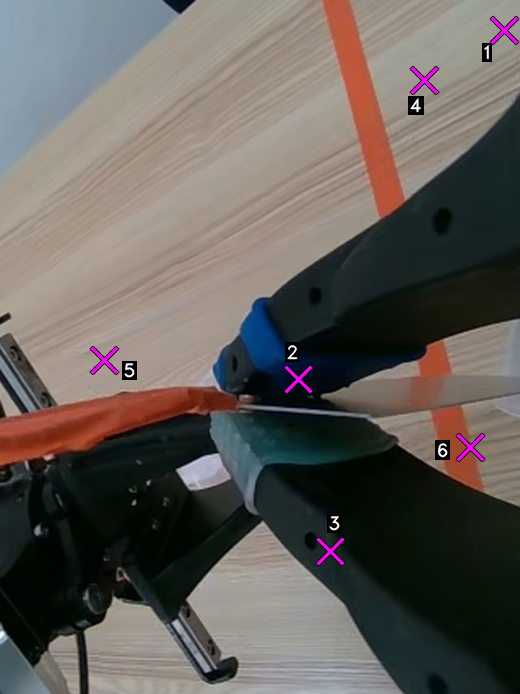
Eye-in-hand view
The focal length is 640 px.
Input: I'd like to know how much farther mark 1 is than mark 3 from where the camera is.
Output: 11.8 in.
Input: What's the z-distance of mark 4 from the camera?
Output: 16.3 in.
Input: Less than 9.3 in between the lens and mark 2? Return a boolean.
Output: True
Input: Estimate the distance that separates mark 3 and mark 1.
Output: 15.5 in.
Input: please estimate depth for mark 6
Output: 15.5 in.
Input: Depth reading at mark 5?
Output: 24.2 in.
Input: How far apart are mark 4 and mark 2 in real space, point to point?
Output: 14.3 in.
